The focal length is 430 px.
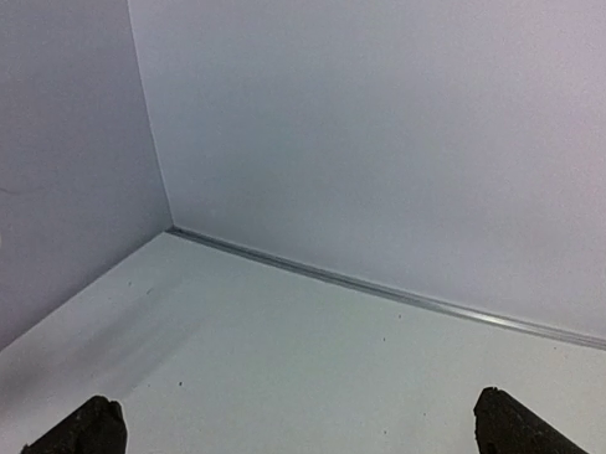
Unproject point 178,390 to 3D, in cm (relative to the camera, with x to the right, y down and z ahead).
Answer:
(-18.8, 24.9, 60.0)

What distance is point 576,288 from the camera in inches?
24.85

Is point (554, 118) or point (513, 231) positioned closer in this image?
point (554, 118)

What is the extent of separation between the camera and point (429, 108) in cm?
62.3

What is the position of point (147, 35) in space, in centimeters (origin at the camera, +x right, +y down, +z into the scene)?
(-34.4, -42.1, 83.5)

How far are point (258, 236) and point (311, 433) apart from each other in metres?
0.520

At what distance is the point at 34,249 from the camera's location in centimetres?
76.9

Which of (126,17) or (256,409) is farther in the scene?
(126,17)

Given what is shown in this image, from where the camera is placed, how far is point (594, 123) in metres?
0.497

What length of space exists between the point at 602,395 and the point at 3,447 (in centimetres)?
91.8

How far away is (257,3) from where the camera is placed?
2.200ft

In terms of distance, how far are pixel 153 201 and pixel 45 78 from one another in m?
0.429

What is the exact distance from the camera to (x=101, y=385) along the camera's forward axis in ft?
1.984

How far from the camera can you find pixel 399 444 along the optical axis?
505 mm

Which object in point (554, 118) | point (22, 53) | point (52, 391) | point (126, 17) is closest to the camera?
point (554, 118)

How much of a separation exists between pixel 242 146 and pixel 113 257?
422 millimetres

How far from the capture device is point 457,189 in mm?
667

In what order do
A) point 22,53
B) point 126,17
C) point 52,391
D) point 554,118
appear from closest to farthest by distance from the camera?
point 554,118
point 52,391
point 22,53
point 126,17

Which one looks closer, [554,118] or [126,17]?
[554,118]

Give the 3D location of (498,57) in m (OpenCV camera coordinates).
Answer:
(0.277, -0.236, 0.527)

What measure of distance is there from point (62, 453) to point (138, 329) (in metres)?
0.699

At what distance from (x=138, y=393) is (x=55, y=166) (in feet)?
1.616

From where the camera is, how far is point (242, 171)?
895 mm
